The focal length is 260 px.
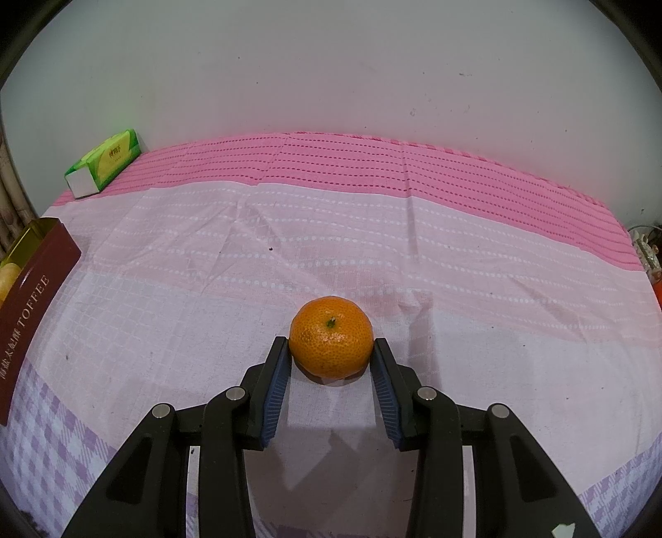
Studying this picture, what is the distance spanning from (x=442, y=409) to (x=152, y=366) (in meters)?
0.149

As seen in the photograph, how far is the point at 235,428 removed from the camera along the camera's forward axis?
0.064 m

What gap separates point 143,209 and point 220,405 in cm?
25.7

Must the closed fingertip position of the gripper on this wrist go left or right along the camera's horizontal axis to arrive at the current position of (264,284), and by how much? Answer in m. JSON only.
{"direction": "left", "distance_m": 0.042}

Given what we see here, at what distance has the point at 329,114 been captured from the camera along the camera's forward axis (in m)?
0.302

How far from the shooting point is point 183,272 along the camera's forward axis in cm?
16.2

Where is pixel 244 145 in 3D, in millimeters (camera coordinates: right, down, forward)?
(-119, -187, 305)

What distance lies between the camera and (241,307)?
0.145 metres

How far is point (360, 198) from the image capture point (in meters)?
0.218

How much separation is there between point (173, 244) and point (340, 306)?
153 mm

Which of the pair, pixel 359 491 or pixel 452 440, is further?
pixel 359 491

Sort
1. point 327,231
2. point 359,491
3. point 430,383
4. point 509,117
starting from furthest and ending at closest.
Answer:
point 509,117 > point 327,231 > point 430,383 > point 359,491

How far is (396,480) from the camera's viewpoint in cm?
8.4

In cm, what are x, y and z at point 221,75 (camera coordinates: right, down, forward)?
(-15.8, -29.8, 25.7)

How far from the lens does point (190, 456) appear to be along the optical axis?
0.090 metres

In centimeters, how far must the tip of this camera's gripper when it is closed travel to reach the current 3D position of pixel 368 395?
3.1

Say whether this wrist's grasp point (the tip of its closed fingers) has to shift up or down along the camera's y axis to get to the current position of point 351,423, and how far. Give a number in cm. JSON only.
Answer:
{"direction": "down", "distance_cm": 2.9}

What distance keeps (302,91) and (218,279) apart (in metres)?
0.287

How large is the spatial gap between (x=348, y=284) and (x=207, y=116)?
0.367 meters

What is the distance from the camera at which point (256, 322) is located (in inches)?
5.46

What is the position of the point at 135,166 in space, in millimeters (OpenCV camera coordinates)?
(-339, -196, 313)

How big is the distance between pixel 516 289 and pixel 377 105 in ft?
0.942

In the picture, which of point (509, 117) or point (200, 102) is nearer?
point (509, 117)

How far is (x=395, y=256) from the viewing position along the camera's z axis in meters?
0.171

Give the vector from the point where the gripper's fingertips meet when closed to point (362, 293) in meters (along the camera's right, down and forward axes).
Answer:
(0.018, -0.028, 0.021)

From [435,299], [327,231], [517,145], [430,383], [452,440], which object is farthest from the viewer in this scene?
[517,145]

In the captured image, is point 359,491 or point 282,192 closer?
point 359,491
